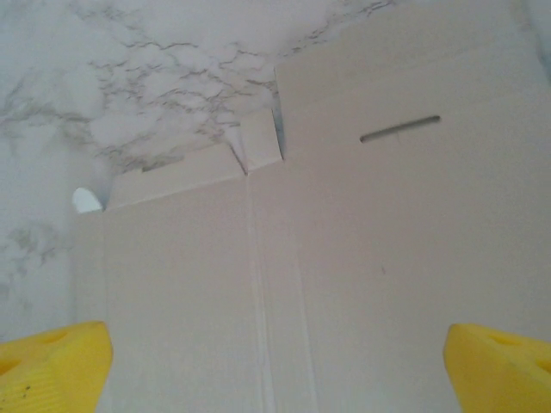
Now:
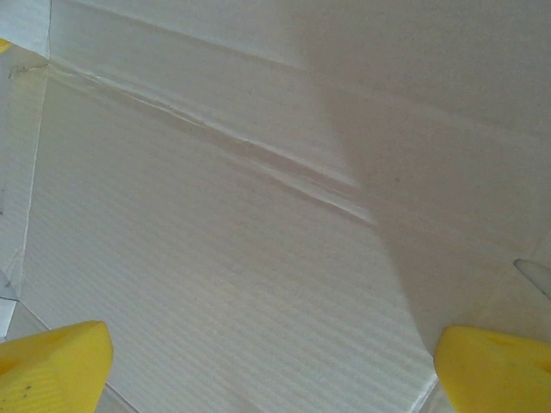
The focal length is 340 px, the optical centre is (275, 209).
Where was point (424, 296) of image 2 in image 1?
out of view
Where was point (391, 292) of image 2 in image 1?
out of view
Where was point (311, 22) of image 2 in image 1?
[372, 342]
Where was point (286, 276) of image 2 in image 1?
out of view
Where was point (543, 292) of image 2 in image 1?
out of view
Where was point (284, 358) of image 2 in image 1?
out of view
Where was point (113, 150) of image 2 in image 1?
[225, 379]
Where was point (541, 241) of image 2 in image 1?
out of view
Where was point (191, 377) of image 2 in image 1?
out of view
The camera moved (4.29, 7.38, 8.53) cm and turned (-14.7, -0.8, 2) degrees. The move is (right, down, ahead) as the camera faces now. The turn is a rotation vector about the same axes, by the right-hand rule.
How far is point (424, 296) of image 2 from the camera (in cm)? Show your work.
Same point in image 1: out of view, so can't triangulate
Estimated depth ≈ 9.3 cm
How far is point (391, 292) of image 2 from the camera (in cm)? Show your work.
Same point in image 1: out of view, so can't triangulate
Estimated depth ≈ 9.7 cm
